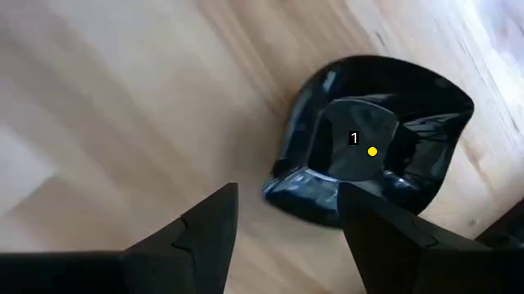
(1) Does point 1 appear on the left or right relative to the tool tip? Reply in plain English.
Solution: Right for point 1.
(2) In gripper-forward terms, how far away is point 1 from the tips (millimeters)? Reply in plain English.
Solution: Approximately 32 mm.
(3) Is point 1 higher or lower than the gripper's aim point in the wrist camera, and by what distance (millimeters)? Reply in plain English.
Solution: Around 6 mm up, I think.
